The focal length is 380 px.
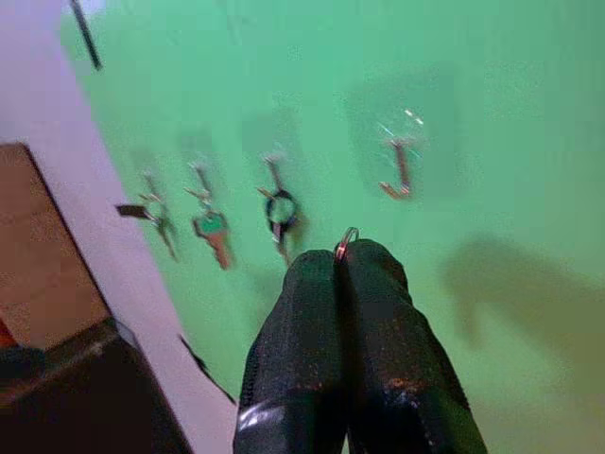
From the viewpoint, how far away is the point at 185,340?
1.639 ft

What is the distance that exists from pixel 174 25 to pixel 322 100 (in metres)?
0.13

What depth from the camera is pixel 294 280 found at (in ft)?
0.26

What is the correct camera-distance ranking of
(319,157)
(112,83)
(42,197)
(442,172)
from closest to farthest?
(442,172), (319,157), (112,83), (42,197)

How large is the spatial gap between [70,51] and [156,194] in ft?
0.54

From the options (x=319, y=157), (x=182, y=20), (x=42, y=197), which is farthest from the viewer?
(x=42, y=197)

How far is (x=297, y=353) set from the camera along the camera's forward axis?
0.06m

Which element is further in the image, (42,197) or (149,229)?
(42,197)

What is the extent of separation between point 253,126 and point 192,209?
126 millimetres

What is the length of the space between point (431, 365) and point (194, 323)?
0.43m

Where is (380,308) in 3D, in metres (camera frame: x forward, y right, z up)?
(0.069, 0.014, -0.016)

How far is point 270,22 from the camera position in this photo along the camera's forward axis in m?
0.18

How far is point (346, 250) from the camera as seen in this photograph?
0.10 meters

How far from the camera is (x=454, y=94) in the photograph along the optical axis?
0.451ft

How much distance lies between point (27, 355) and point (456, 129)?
0.24m

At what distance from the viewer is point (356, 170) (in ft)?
0.60

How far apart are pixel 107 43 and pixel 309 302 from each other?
0.33 m

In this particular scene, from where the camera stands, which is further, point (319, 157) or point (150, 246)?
point (150, 246)

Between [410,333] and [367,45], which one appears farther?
[367,45]

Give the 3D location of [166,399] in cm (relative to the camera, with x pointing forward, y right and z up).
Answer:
(80.0, -28.3, -37.2)

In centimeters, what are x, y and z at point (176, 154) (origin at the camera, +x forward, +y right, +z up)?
(30.5, -10.0, 5.4)

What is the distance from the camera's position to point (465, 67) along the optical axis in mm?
131

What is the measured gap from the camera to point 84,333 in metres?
0.77
